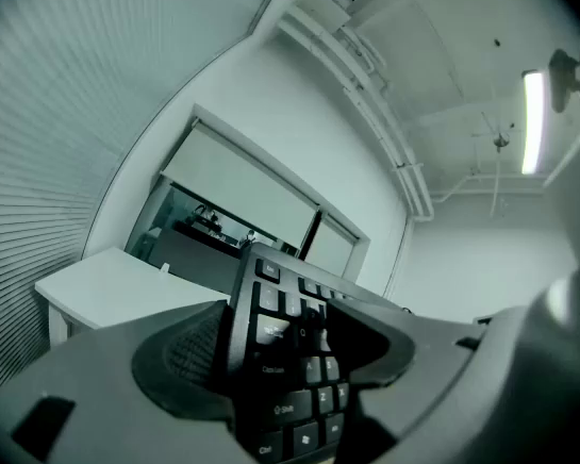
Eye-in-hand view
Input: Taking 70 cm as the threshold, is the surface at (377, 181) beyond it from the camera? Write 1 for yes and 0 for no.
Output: 1
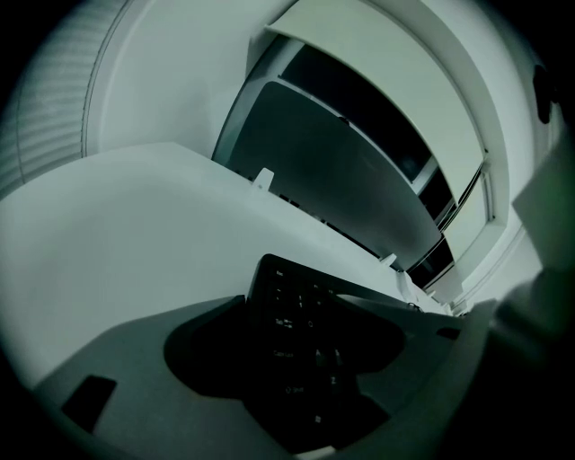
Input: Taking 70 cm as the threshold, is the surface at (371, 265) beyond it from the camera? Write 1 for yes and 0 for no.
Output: 0
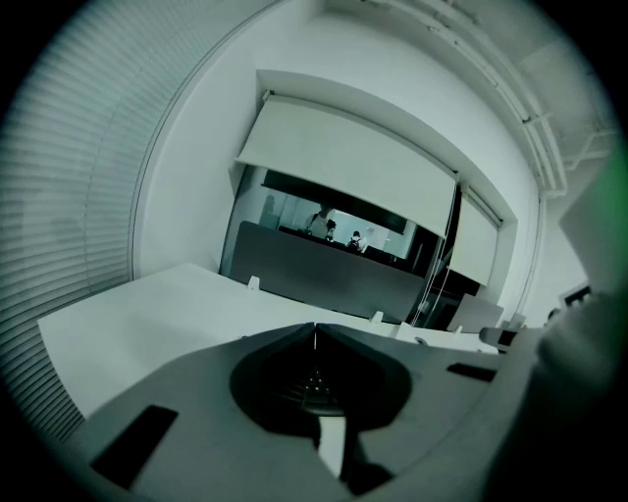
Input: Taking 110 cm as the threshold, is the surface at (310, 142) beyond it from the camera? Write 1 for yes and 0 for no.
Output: 0
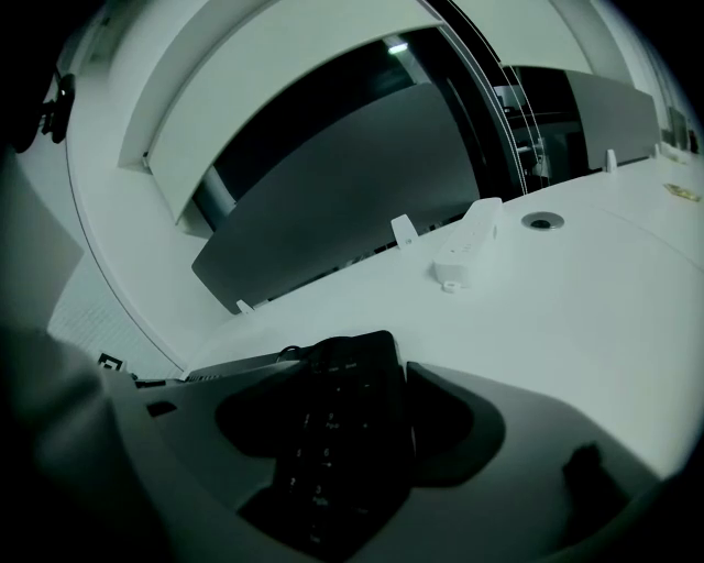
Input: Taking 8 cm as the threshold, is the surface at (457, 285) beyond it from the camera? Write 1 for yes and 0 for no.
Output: 1
